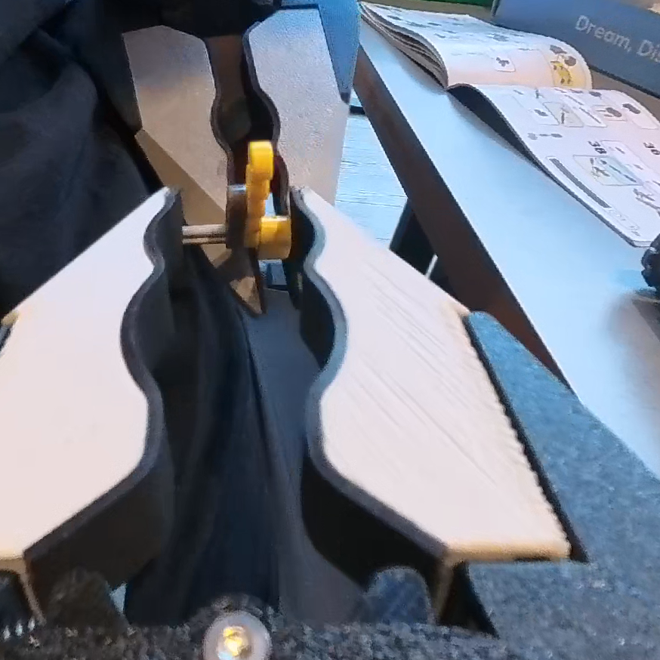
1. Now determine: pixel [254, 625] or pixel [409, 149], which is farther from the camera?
pixel [409, 149]
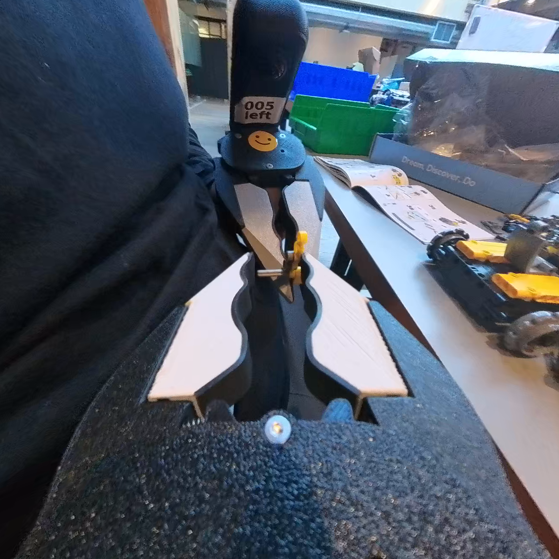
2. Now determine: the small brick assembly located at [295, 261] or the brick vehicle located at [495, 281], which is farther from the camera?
brick vehicle
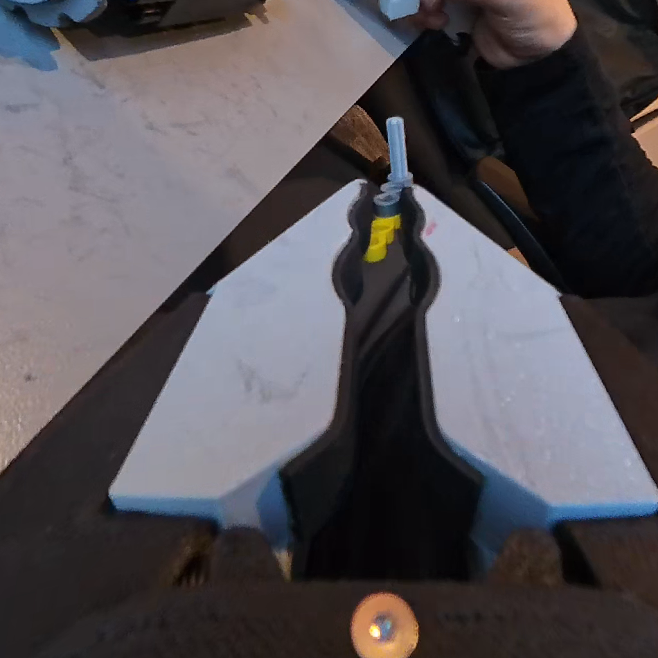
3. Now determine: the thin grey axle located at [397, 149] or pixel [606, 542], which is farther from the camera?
thin grey axle located at [397, 149]
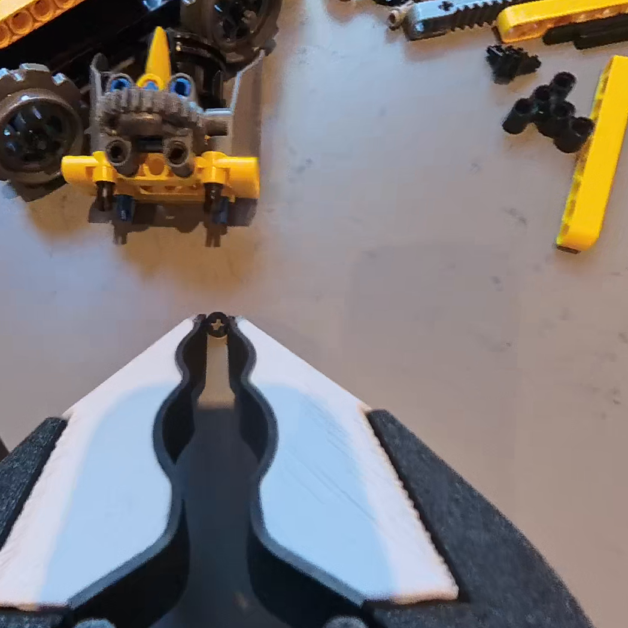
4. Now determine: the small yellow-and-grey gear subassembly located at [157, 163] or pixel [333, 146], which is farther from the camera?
pixel [333, 146]
